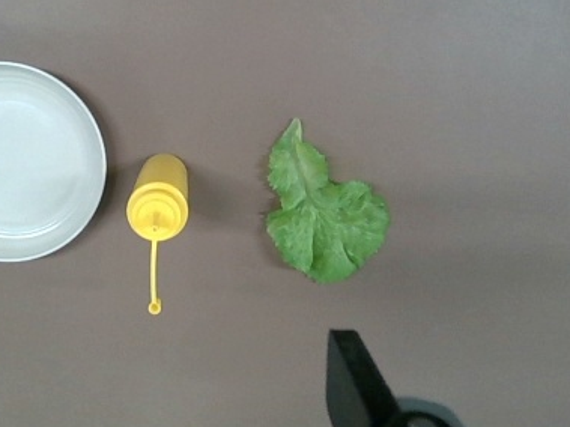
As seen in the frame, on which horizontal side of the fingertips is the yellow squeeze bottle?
Left

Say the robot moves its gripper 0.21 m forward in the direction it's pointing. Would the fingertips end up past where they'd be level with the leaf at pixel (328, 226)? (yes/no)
No

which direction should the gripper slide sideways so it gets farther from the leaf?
Left

